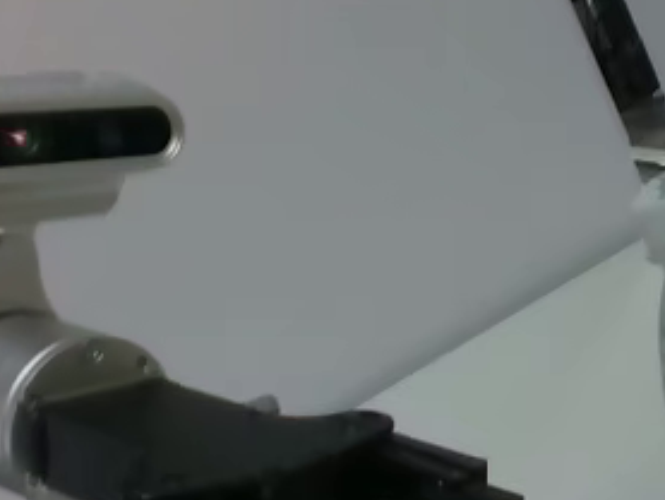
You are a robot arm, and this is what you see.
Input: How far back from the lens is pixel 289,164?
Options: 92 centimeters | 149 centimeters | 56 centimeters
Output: 92 centimeters
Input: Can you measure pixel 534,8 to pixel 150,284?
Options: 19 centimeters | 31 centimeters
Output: 31 centimeters
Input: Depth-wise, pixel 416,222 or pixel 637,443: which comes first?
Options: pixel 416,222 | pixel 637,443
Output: pixel 637,443
